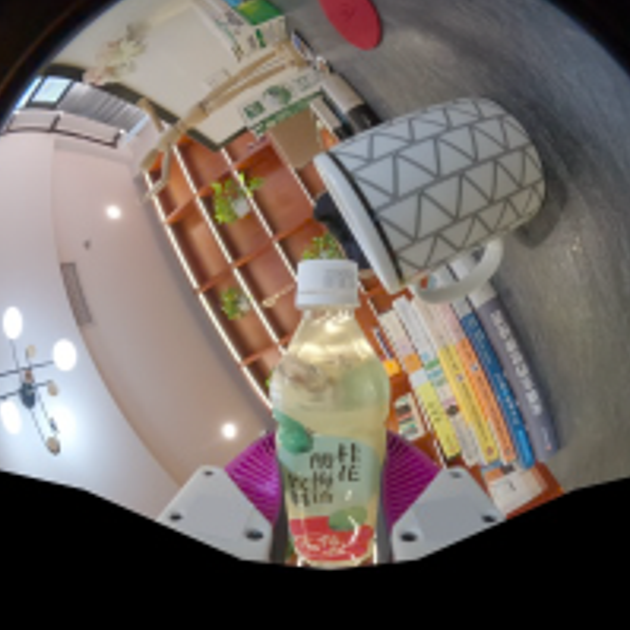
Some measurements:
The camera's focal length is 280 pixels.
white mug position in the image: (438, 188)
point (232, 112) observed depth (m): 0.961
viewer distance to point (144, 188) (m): 2.303
